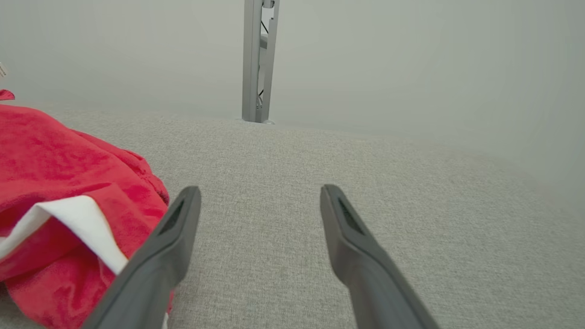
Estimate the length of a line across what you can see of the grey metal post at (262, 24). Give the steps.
Real span ≈ 6.9 cm
Edges: (244, 23), (277, 25)
Span in the image = sqrt((277 - 244)^2 + (25 - 23)^2) = 33 px
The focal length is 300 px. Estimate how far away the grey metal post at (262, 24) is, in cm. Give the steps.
Depth = focal length * real span / span in the image = 300 * 6.9 / 33 = 62.7 cm
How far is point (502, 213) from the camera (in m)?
0.276
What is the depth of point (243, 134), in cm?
38.4
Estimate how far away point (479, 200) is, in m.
0.292
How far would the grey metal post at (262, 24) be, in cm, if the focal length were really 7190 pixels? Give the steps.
Depth = focal length * real span / span in the image = 7190 * 6.9 / 33 = 1503.4 cm
